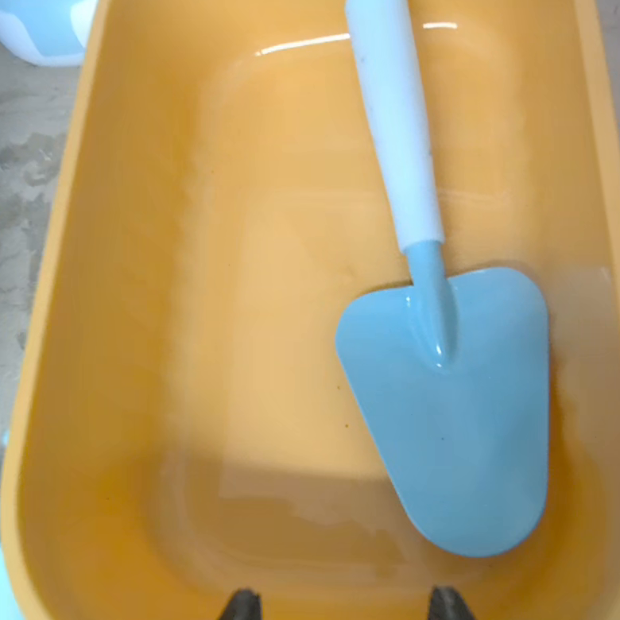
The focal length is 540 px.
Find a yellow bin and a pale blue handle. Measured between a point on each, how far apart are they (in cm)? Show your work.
Yellow bin: pixel (194, 479), depth: about 19.8 cm
Pale blue handle: pixel (379, 22), depth: about 21.2 cm
Offset across the image: about 17.9 cm
Depth offset = 21.2 - 19.8 = 1.4 cm
Straight-line distance = sqrt(offset across the image^2 + depth offset^2) = sqrt(17.9^2 + 1.4^2) = 18.0 cm
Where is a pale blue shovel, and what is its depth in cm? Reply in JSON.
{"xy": [438, 343], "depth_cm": 18.3}
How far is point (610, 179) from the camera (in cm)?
13.6
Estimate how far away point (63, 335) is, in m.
0.164
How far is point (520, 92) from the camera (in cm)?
21.5
